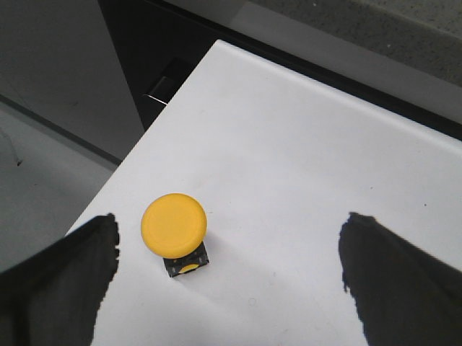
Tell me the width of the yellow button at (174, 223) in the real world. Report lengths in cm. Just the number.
3.7
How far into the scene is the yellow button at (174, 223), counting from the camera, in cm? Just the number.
20.5
